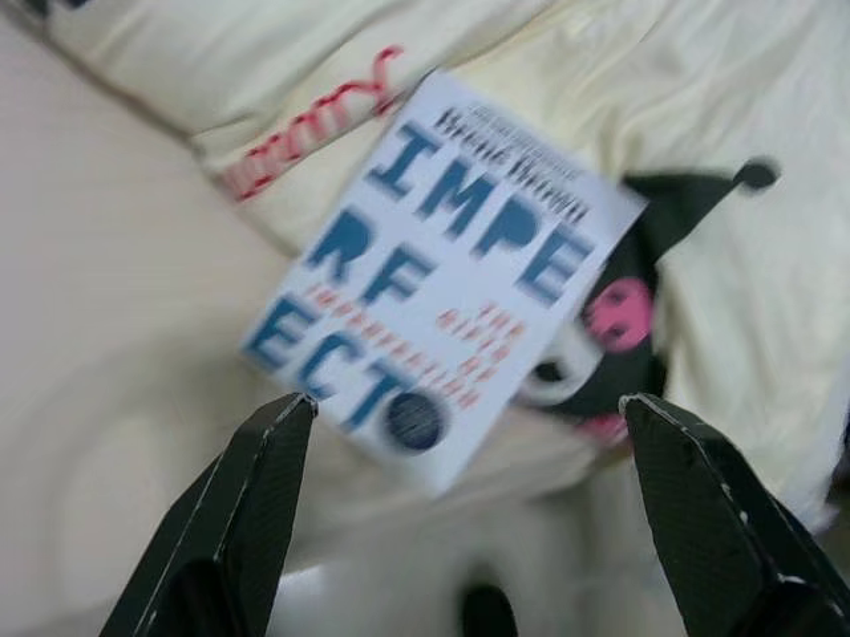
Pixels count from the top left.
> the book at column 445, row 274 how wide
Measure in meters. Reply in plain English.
Side to side, the width of the book at column 445, row 274 is about 0.141 m.
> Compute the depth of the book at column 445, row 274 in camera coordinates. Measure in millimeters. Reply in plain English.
The book at column 445, row 274 lies at roughly 303 mm from the camera.
